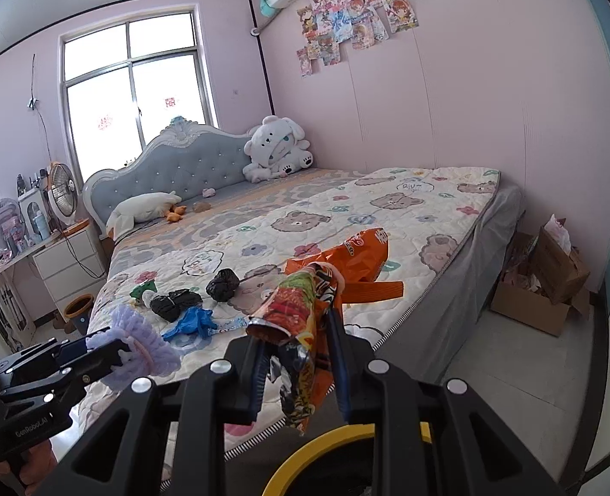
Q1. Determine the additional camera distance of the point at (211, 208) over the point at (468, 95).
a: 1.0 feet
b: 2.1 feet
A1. b

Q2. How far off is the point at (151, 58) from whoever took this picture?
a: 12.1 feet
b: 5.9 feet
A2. b

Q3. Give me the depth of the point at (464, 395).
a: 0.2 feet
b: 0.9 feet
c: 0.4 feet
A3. a

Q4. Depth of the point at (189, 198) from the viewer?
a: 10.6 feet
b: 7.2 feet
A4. b

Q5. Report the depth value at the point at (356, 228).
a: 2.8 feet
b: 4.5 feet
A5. a

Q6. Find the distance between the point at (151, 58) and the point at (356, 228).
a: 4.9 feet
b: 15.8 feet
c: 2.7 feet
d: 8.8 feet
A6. d

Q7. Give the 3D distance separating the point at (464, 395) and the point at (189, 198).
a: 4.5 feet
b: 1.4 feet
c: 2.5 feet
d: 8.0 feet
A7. d

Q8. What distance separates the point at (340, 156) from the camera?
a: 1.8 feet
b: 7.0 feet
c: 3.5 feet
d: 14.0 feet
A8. b

